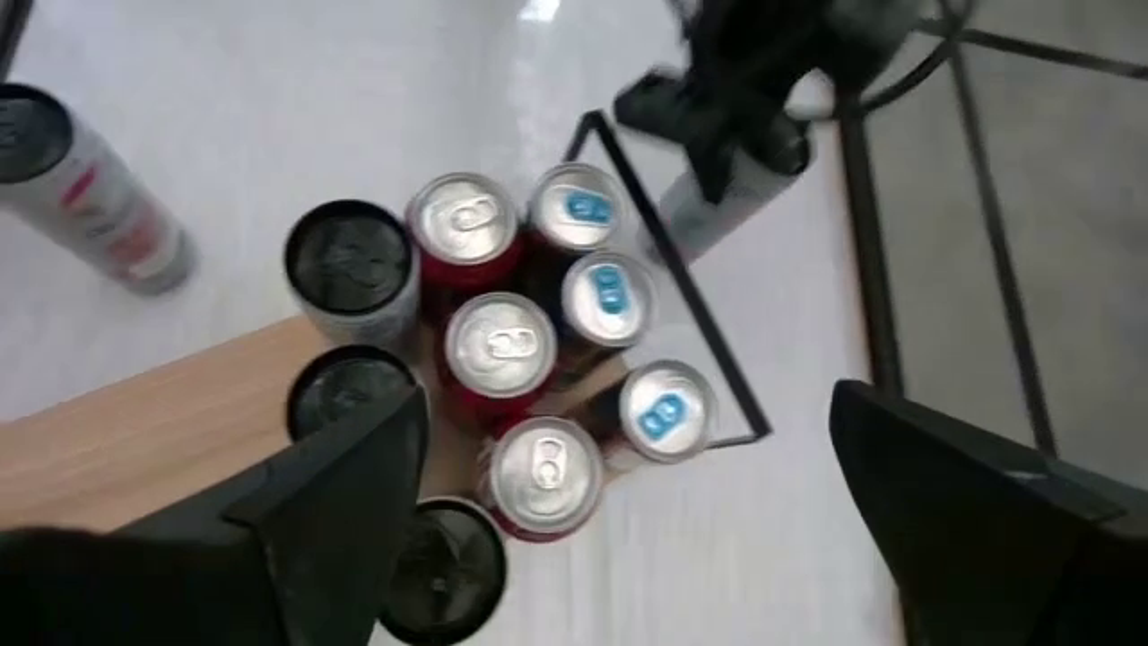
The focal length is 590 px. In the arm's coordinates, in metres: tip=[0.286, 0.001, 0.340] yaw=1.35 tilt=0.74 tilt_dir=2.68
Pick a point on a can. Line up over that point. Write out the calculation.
Can: at (540, 467)
Going straight down, the gripper lands at: (509, 492)
Error right in the image ≈ 0.015 m
Error up in the image ≈ 0.013 m
Image right, in the arm's axes = (cos(yaw), sin(yaw)) = (cos(1.35), sin(1.35)) = (0.219, 0.976)
Image up, in the arm's axes = (-sin(yaw), cos(yaw)) = (-0.976, 0.219)
Move = error right × image right + error up × image up = 0.015 × (0.219, 0.976) + 0.013 × (-0.976, 0.219) = (-0.009, 0.017) m
Target = tip + move = (0.286, 0.001) + (-0.009, 0.017) = (0.277, 0.018) m
Length of the move = √((-0.009)² + 0.017²) = 0.019 m
Lined up already (within 0.02 m)? 0.019 < 0.02, so yes
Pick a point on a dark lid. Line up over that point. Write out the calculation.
Dark lid: at (33, 115)
Going straight down, the gripper lands at: (509, 492)
Error right in the image ≈ -0.241 m
Error up in the image ≈ 0.172 m
Image right, in the arm's axes = (cos(yaw), sin(yaw)) = (cos(1.35), sin(1.35)) = (0.219, 0.976)
Image up, in the arm's axes = (-sin(yaw), cos(yaw)) = (-0.976, 0.219)
Move = error right × image right + error up × image up = -0.241 × (0.219, 0.976) + 0.172 × (-0.976, 0.219) = (-0.221, -0.198) m
Target = tip + move = (0.286, 0.001) + (-0.221, -0.198) = (0.065, -0.197) m
Length of the move = √((-0.221)² + (-0.198)²) = 0.297 m
Lined up already (within 0.02 m)? 0.297 ≥ 0.02, so no
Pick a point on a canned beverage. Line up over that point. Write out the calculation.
Canned beverage: at (74, 191)
Going straight down, the gripper lands at: (509, 492)
Error right in the image ≈ -0.226 m
Error up in the image ≈ 0.145 m
Image right, in the arm's axes = (cos(yaw), sin(yaw)) = (cos(1.35), sin(1.35)) = (0.219, 0.976)
Image up, in the arm's axes = (-sin(yaw), cos(yaw)) = (-0.976, 0.219)
Move = error right × image right + error up × image up = -0.226 × (0.219, 0.976) + 0.145 × (-0.976, 0.219) = (-0.191, -0.189) m
Target = tip + move = (0.286, 0.001) + (-0.191, -0.189) = (0.095, -0.188) m
Length of the move = √((-0.191)² + (-0.189)²) = 0.269 m
Lined up already (within 0.02 m)? 0.269 ≥ 0.02, so no
